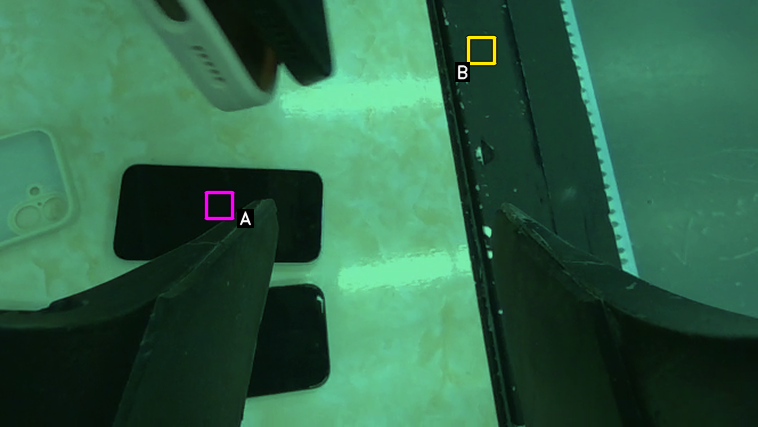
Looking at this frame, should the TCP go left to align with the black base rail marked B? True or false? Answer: False
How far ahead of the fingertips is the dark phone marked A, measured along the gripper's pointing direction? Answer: Roughly 4.8 inches
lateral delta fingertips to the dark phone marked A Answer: 4.6 inches left
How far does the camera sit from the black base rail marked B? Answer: Roughly 17.2 inches
